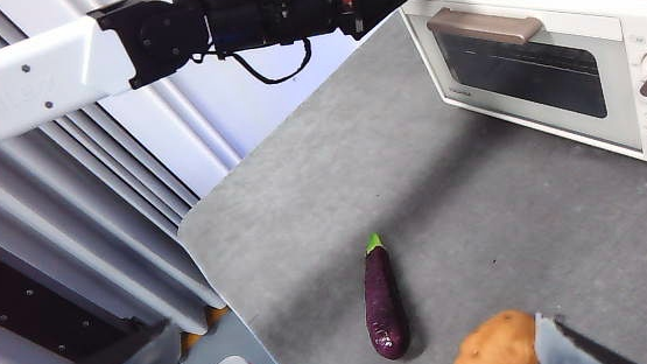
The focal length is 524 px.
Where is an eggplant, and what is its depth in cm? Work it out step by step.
Position in the image: (383, 298)
Opposite edges: (364, 302), (400, 292)
Size in pixels = √((400 - 364)² + (302 - 292)²) = 37 px
Physical size ≈ 4.2 cm
Depth = focal length × physical size / size in pixels = 524 × 4.2 / 37 = 59.5 cm
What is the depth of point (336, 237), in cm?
72.1
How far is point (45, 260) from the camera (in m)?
1.494
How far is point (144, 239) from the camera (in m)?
1.622
